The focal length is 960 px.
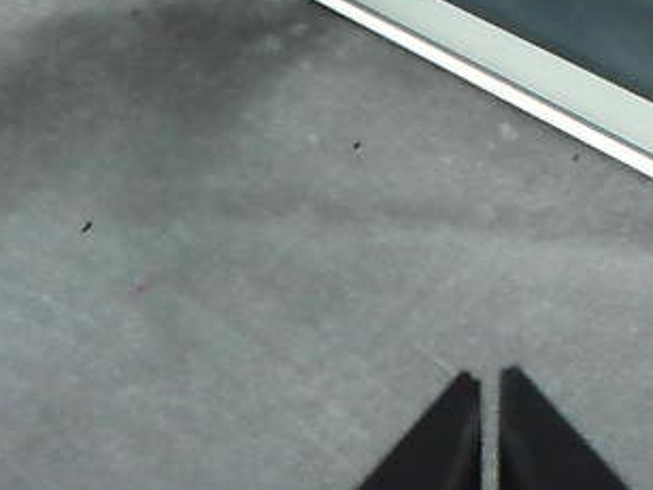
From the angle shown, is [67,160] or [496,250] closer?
[496,250]

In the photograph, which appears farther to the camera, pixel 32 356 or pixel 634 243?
pixel 32 356

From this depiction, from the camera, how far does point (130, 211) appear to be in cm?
45.1

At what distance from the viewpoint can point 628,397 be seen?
35.6cm

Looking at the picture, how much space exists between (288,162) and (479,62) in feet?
0.33

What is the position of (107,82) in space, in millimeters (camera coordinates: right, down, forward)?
(-107, -81, 494)

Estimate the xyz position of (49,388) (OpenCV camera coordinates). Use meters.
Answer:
(-0.109, 0.057, 0.416)

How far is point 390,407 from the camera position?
377 mm

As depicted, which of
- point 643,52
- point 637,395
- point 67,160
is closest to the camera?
point 637,395

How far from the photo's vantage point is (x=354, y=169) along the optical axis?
0.43 metres

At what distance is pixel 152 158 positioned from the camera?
0.46 metres

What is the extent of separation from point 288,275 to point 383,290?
4.3cm

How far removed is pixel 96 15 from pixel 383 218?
0.670 ft

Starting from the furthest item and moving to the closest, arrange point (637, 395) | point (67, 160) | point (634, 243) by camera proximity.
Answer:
point (67, 160) → point (634, 243) → point (637, 395)

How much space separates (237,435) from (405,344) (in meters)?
0.07

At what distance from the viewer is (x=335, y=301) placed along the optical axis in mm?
405

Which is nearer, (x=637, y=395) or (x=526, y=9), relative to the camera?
(x=637, y=395)

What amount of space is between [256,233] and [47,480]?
0.406ft

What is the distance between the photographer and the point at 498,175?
416mm

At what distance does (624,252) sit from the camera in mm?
384

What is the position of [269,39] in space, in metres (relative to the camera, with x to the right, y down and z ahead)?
(-0.029, -0.103, 0.485)

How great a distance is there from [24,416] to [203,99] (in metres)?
0.16

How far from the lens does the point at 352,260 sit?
41.2cm
